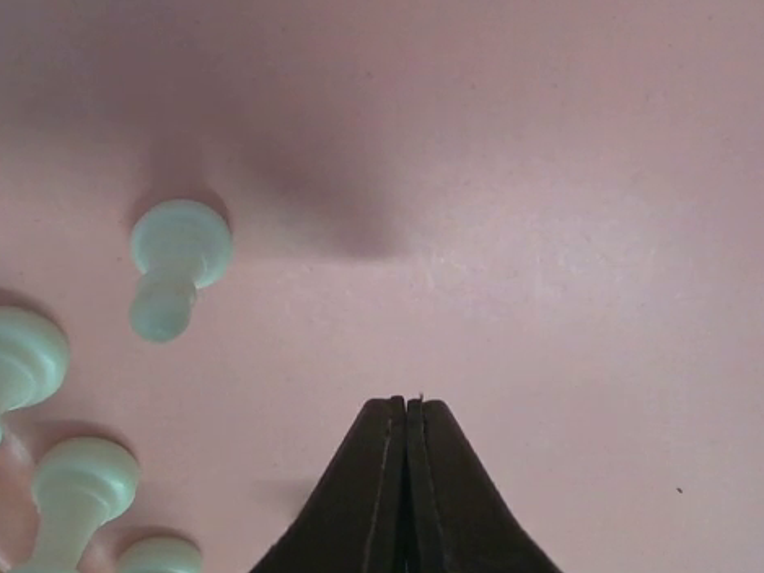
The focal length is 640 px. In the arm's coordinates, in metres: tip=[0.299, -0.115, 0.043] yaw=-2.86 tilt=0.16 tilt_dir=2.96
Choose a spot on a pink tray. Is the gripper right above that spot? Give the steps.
Pink tray: pixel (548, 100)
Where the gripper would land: (385, 317)
Offset right in the picture ≈ 0.027 m
Offset up in the picture ≈ 0.042 m
Picture right, in the arm's axes = (cos(yaw), sin(yaw)) = (cos(-2.86), sin(-2.86)) = (-0.961, -0.278)
Picture up, in the arm's axes = (-sin(yaw), cos(yaw)) = (0.278, -0.961)
Move = offset right * picture right + offset up * picture up = 0.027 * (-0.961, -0.278) + 0.042 * (0.278, -0.961) = (-0.014, -0.048) m
Goal = tip + move = (0.299, -0.115) + (-0.014, -0.048) = (0.285, -0.163) m
Distance to move = sqrt((-0.014)^2 + (-0.048)^2) = 0.050 m
Lined up (within 0.02 m)? 0.050 >= 0.02, so no
